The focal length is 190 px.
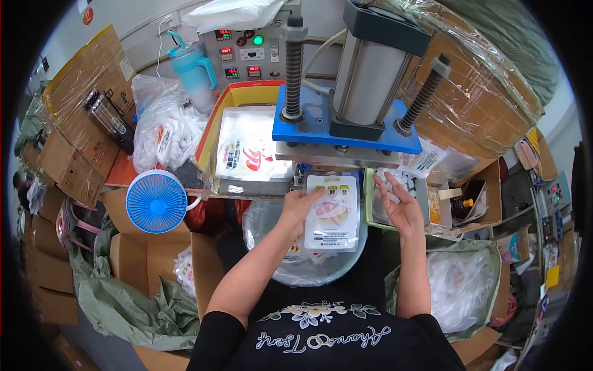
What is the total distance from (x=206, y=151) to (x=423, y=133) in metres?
0.519

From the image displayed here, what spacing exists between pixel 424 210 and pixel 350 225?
216mm

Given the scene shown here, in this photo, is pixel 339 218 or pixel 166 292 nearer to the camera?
pixel 339 218

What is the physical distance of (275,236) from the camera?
32.8cm

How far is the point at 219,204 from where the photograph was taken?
97.2 cm

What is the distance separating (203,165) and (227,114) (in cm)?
17.5

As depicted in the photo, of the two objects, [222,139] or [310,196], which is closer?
[310,196]

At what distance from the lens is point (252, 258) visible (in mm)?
315

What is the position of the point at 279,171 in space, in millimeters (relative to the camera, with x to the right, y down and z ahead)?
(-54, -46, 506)

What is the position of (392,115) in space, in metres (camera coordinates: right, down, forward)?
(0.159, -0.124, 0.278)

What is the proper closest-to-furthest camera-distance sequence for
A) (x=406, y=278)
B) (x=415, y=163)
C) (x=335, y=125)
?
1. (x=335, y=125)
2. (x=406, y=278)
3. (x=415, y=163)

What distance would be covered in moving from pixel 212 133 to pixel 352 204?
403mm

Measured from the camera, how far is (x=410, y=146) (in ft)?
0.842

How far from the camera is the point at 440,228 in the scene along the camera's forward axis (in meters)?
0.391

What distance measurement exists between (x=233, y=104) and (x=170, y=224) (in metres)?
0.426

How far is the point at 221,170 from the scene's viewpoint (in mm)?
430

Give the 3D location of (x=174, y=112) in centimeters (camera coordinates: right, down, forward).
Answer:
(-39.8, -24.2, 47.2)

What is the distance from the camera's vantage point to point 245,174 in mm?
445

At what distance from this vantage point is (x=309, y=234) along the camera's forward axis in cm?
38.8

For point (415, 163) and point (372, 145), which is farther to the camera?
point (415, 163)

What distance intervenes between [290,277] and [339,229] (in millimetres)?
204

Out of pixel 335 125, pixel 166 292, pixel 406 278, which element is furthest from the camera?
pixel 166 292

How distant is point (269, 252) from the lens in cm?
31.9
